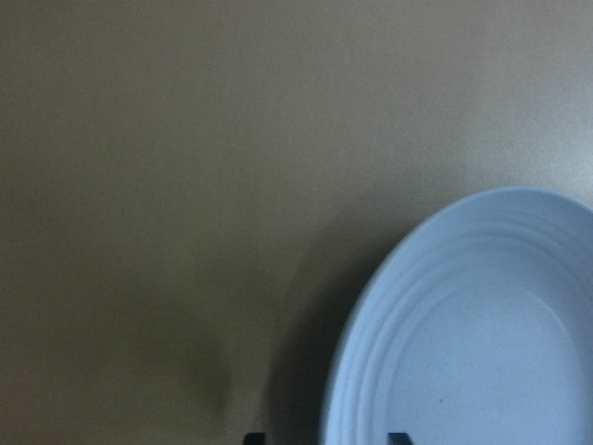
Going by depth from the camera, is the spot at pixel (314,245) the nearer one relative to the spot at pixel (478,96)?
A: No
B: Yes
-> B: Yes
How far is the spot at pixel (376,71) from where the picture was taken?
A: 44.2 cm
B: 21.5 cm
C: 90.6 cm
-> B: 21.5 cm
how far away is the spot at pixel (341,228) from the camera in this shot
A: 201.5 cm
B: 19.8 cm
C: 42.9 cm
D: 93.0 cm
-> B: 19.8 cm
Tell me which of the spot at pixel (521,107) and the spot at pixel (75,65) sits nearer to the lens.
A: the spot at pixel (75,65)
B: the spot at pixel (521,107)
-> A: the spot at pixel (75,65)
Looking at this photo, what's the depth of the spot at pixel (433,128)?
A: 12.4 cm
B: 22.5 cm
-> B: 22.5 cm
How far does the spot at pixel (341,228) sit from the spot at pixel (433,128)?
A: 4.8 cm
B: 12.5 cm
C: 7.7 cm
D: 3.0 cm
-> C: 7.7 cm
